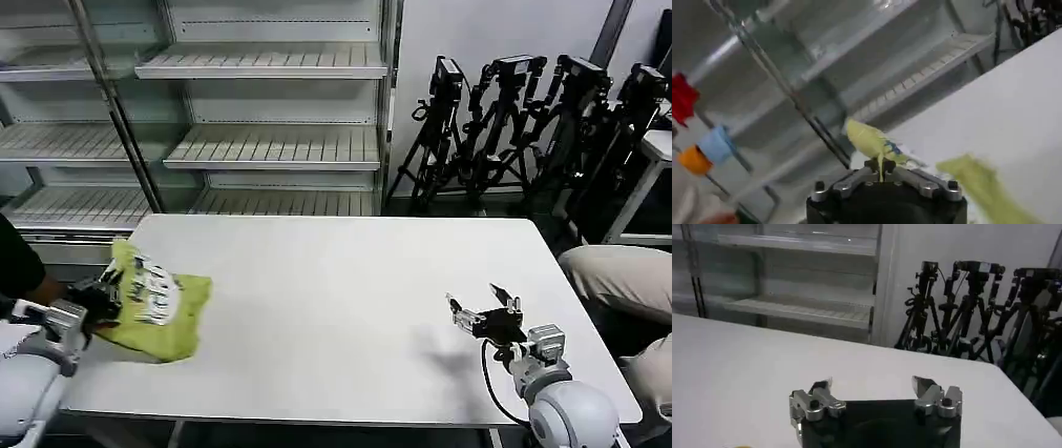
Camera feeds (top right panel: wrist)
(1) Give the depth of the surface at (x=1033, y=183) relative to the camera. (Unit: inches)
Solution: 10.8 inches
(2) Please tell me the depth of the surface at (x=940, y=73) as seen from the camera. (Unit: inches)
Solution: 39.5 inches
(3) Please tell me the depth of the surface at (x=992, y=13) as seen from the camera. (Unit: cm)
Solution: 121.4 centimeters
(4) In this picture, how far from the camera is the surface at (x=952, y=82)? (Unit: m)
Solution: 1.358 meters
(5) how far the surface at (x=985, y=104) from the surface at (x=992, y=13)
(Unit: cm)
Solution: 107.0 centimeters
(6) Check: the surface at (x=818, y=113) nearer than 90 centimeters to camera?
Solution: no
